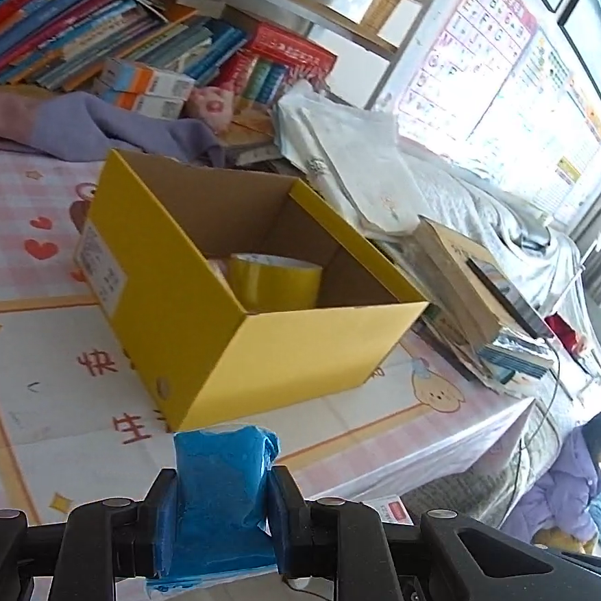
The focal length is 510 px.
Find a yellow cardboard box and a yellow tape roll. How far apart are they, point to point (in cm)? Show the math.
Yellow cardboard box: at (210, 361), depth ≈ 33.0 cm
Yellow tape roll: at (266, 284), depth ≈ 47.0 cm
Offset across the image ≈ 8.5 cm
Depth offset = 47.0 - 33.0 = 14.0 cm
Straight-line distance = √(offset across the image² + depth offset²) = √(8.5² + 14.0²) = 16.4 cm
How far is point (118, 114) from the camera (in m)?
0.68
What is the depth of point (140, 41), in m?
0.69
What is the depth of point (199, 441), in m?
0.14
